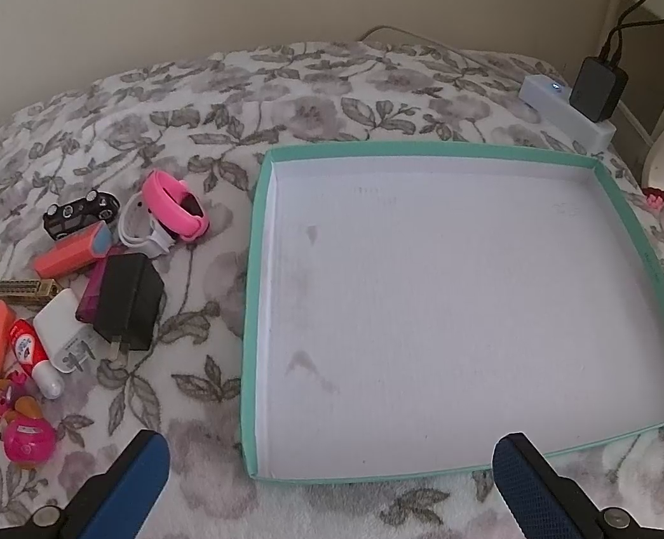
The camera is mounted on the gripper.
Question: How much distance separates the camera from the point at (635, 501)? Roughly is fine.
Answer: 0.15 m

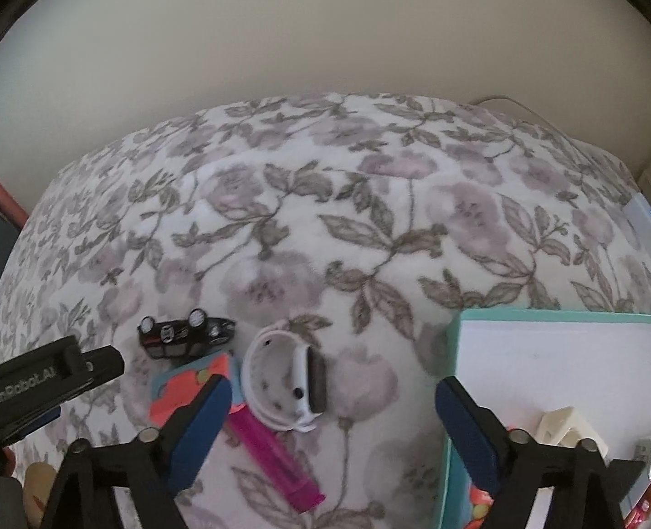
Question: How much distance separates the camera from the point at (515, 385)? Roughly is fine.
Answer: 0.14 m

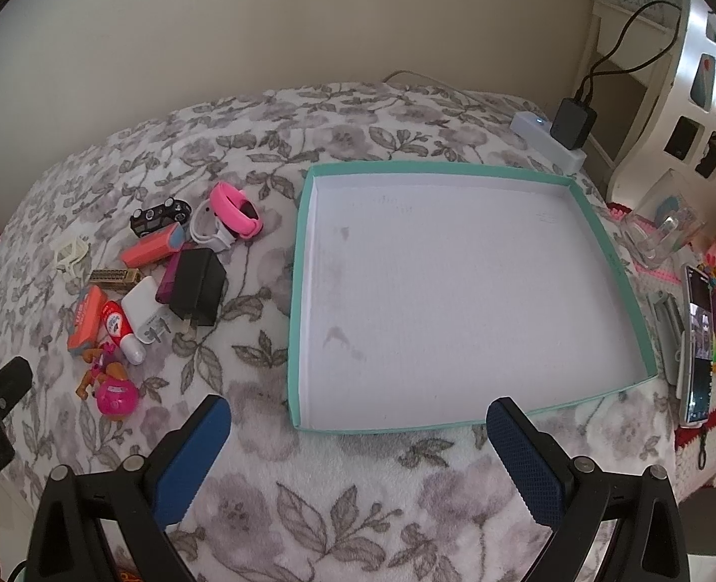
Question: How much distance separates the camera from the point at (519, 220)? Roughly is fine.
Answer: 0.28 m

